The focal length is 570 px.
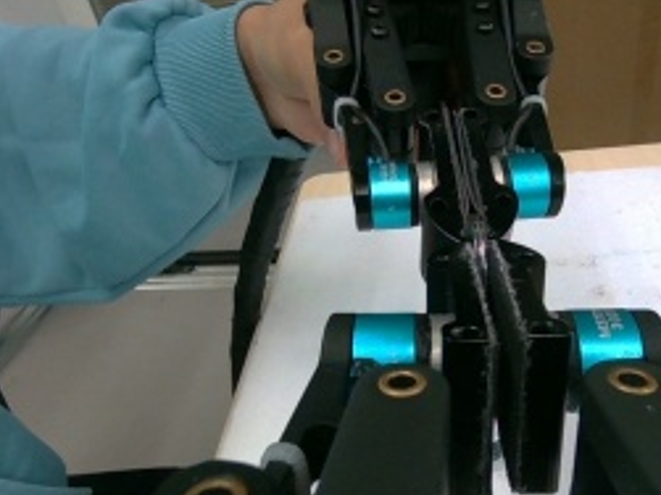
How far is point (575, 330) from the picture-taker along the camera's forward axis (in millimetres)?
79

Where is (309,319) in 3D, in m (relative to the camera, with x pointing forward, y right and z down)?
(0.425, -0.014, 0.053)

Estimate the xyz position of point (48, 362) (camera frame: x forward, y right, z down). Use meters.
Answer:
(1.393, -0.628, 0.262)

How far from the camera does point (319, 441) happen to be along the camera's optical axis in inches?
3.02

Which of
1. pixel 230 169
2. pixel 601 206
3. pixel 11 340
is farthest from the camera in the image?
pixel 11 340

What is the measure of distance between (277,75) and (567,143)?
1.535 meters

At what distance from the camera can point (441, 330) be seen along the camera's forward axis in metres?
0.087

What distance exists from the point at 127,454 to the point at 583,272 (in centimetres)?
97.4

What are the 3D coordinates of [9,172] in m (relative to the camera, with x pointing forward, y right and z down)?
(0.332, -0.167, -0.039)

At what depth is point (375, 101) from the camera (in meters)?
0.151

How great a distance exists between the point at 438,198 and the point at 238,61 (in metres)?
0.172

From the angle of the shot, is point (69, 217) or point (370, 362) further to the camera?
point (69, 217)

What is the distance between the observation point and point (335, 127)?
16.2cm

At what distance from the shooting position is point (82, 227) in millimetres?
330

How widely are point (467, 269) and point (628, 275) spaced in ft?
1.161

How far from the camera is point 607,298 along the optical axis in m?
0.376

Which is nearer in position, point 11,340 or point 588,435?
point 588,435

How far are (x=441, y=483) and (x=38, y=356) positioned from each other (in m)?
1.535

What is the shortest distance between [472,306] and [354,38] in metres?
0.107

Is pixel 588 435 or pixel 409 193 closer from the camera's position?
pixel 588 435

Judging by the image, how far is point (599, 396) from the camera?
2.50 inches

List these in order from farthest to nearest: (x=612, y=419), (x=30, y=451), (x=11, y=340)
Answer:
1. (x=11, y=340)
2. (x=30, y=451)
3. (x=612, y=419)

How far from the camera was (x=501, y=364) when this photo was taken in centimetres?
8.5
